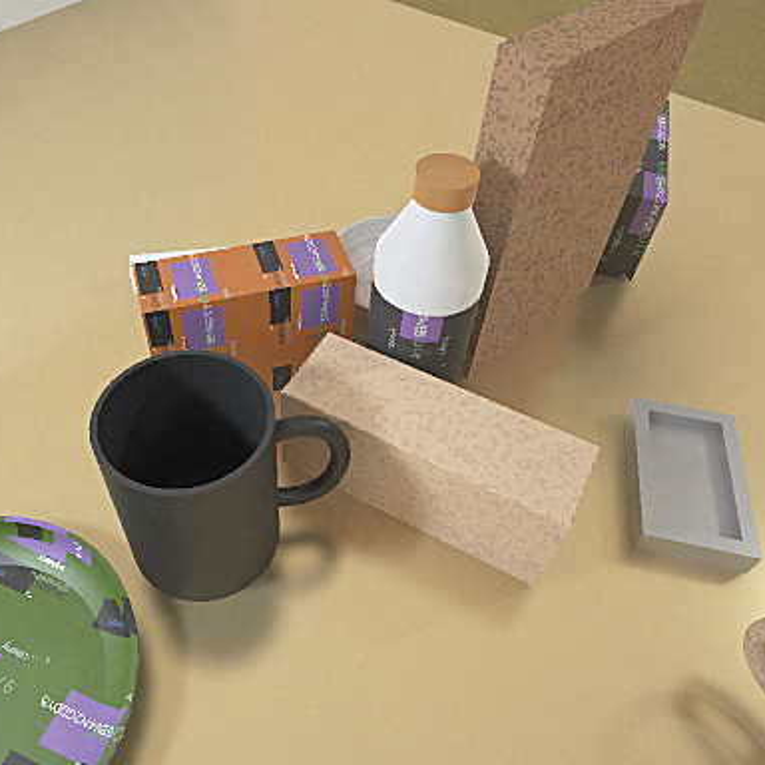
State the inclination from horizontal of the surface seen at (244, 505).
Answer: 90 deg.
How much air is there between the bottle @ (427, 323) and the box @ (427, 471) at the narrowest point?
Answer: 0.4 cm.
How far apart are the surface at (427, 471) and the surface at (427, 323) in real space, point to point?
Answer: 7.5 cm.
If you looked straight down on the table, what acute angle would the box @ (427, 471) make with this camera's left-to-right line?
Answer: 27 deg.
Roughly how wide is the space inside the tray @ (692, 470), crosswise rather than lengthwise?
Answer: 4.2 cm.
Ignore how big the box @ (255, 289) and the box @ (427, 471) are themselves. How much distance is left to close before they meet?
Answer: 1.7 cm.
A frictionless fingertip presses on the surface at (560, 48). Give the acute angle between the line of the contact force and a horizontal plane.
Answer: 89 deg.
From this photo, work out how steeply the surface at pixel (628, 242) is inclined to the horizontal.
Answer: 90 deg.
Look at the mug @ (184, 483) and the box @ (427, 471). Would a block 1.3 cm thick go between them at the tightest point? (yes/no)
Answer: No.
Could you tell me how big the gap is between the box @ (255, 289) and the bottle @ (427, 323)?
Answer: 1.0 cm.
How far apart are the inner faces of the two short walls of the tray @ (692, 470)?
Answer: 7.9 cm.
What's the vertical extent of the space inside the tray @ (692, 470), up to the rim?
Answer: 0.8 cm.
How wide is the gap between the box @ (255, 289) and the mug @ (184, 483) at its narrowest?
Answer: 4.6 cm.
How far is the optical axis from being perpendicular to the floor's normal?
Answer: 49 deg.
